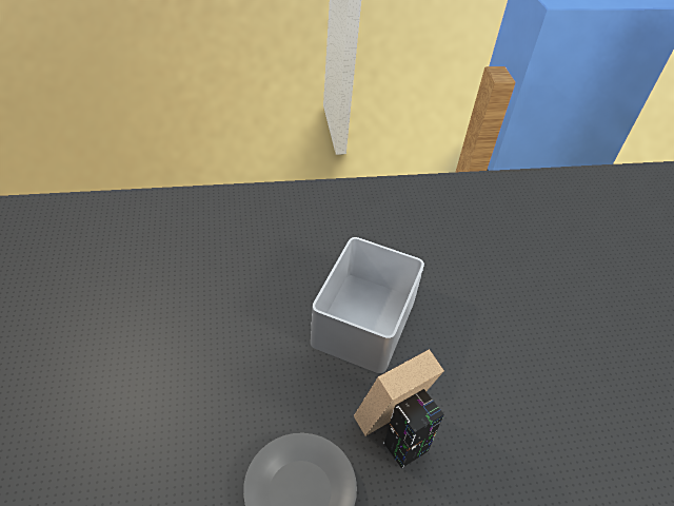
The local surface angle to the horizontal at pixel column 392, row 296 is 1 degree.
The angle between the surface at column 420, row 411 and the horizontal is 0 degrees.
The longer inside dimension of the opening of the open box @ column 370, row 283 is 16.3 centimetres.
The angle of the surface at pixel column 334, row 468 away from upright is 60 degrees.
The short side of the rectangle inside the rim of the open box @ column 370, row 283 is 12.3 centimetres.
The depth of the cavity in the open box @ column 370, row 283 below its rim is 9.3 centimetres.
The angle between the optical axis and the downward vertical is 43 degrees.
